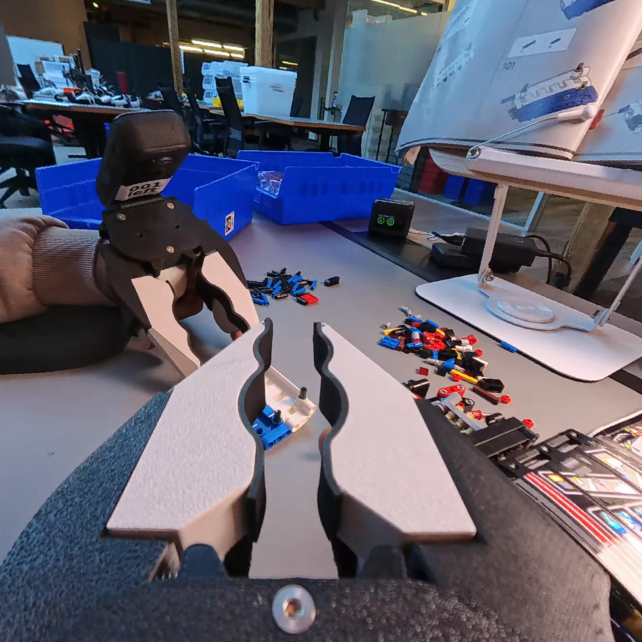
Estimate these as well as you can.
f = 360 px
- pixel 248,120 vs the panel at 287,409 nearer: the panel at 287,409
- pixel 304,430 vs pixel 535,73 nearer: pixel 304,430
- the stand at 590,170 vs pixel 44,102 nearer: the stand at 590,170
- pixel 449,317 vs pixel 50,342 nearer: pixel 50,342
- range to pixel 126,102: 2.677 meters
